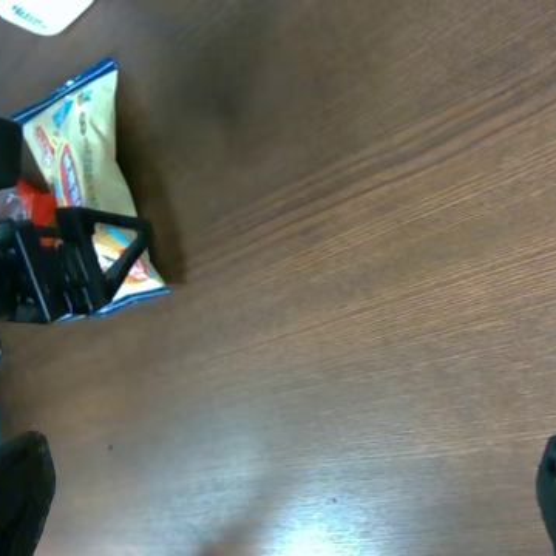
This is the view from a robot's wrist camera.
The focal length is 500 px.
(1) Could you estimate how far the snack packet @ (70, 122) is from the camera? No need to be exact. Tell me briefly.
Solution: 450 millimetres, roughly.
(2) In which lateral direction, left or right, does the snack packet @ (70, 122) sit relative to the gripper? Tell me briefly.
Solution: It's left for the snack packet @ (70, 122).
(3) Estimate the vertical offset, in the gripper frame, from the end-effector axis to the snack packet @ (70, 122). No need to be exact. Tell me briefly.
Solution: Estimate: 11 millimetres up.
